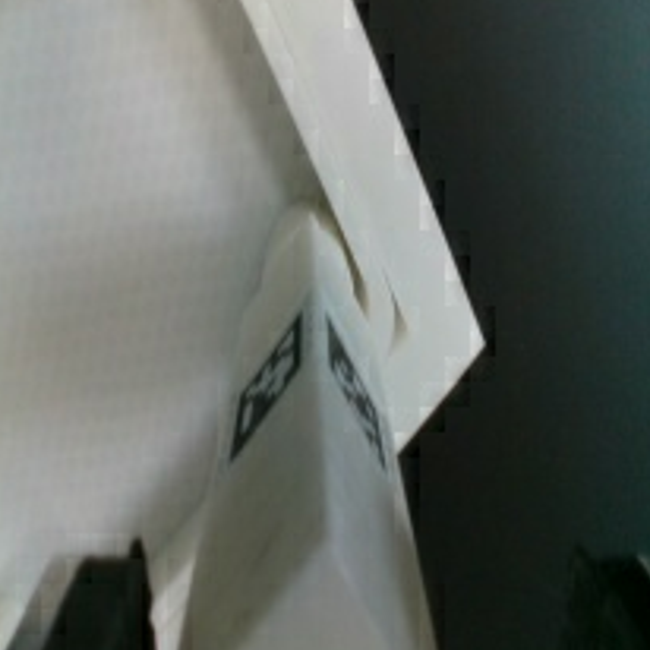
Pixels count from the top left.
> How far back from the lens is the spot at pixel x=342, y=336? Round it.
5 in from the camera.
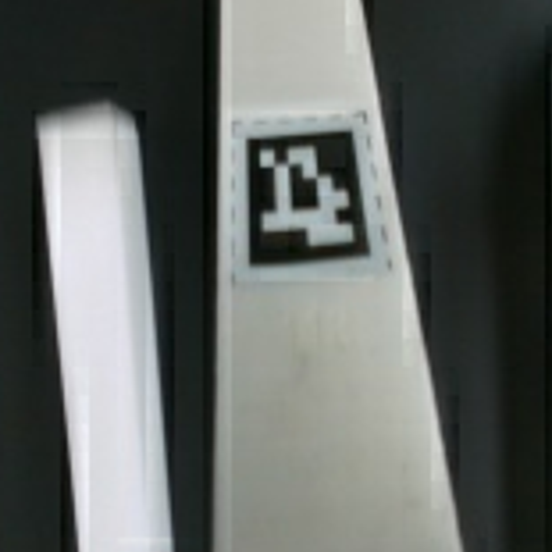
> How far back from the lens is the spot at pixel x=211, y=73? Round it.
8 in from the camera.
